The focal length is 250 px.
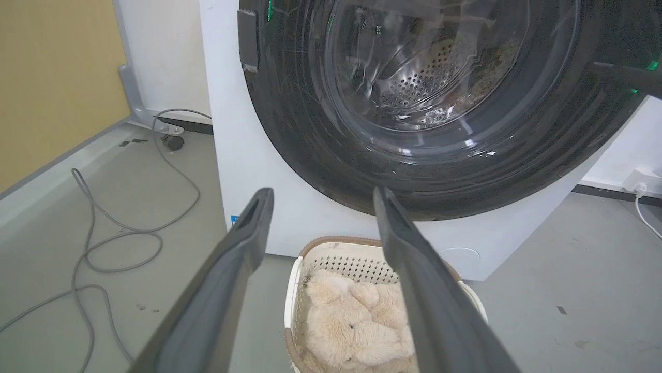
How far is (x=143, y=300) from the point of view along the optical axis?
508 millimetres

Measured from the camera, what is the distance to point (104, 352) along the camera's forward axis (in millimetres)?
427

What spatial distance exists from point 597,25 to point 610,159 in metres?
1.058

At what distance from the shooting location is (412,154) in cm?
42.5

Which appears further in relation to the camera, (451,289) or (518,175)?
(518,175)

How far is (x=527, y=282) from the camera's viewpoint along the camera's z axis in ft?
2.215

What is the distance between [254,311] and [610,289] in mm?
984

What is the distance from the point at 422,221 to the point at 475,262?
0.642 ft

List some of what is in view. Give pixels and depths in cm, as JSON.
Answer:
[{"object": "white washing machine", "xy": [248, 170], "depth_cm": 44.3}, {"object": "washing machine door", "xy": [439, 155], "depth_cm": 41.9}]

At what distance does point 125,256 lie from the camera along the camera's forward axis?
22.63 inches

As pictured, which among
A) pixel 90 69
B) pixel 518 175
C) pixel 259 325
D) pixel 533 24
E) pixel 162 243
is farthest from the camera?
pixel 90 69

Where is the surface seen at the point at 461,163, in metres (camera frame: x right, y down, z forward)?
(0.210, -0.027, 0.403)

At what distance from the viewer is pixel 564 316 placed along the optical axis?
0.603 metres

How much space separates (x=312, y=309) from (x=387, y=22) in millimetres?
442

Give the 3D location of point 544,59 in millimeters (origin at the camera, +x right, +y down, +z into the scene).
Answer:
(290, -163, 328)

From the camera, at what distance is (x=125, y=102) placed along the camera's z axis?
0.877 m

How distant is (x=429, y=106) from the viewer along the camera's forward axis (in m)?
0.411

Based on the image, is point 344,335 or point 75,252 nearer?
point 344,335
